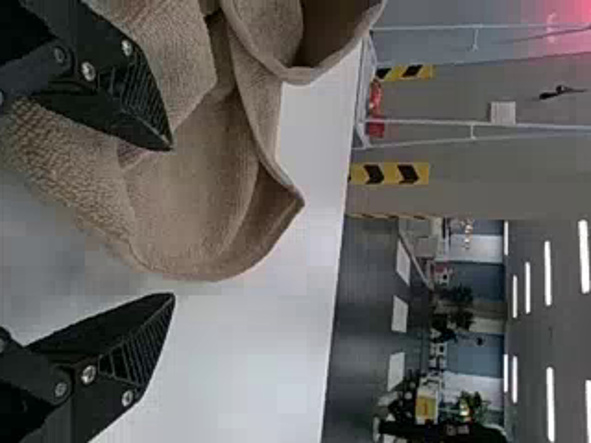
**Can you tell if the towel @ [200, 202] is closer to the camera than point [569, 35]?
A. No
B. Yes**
B.

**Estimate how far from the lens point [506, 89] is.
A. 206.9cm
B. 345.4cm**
A.

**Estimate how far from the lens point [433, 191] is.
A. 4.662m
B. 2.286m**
B.

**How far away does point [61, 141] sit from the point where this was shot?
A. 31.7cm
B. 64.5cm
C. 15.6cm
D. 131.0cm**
C.

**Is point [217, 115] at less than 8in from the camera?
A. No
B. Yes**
A.

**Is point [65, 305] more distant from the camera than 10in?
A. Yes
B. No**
B.

